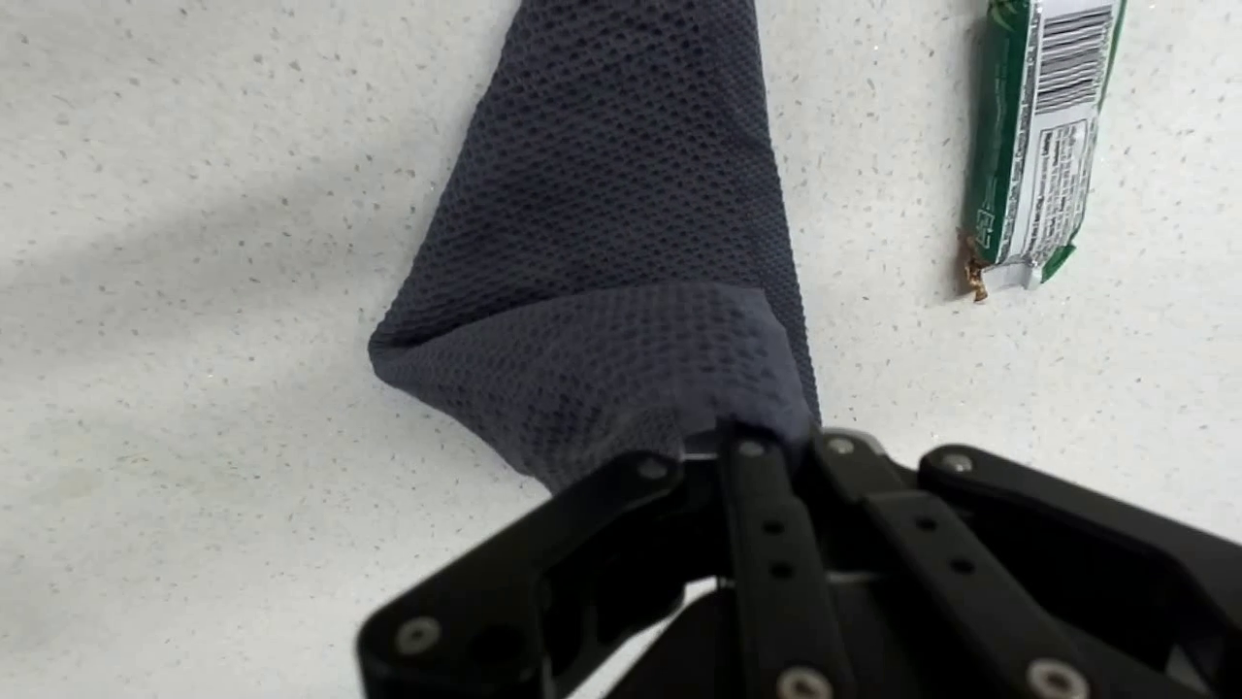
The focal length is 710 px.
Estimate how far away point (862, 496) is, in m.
0.107
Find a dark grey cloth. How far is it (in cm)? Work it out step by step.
Location: (631, 176)
Endpoints: (411, 266), (783, 207)
Size in pixels = √((783 - 411)² + (266 - 207)²) = 377 px
Actual size ≈ 14.8 cm
Depth = focal length × actual size / size in pixels = 710 × 14.8 / 377 = 27.9 cm
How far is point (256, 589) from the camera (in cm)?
37.7
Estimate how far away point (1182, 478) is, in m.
0.385
